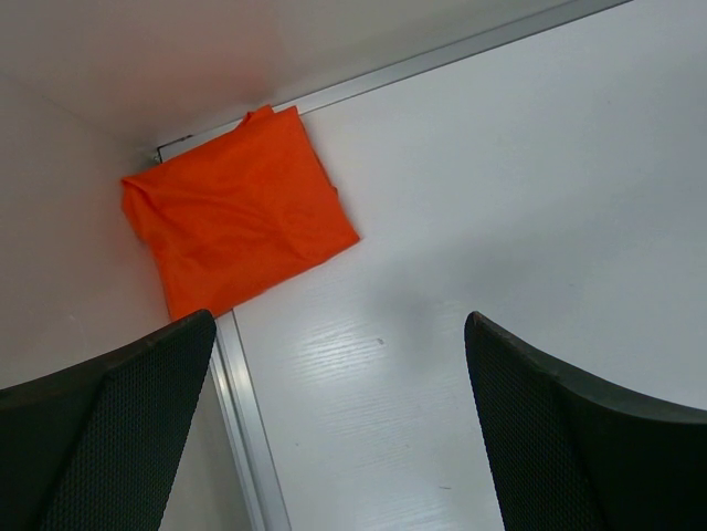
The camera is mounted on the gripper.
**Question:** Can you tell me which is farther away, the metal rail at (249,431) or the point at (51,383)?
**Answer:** The metal rail at (249,431).

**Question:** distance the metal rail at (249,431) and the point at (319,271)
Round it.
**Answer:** Approximately 0.20 meters.

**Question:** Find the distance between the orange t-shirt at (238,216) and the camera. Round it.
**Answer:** Approximately 0.48 meters.

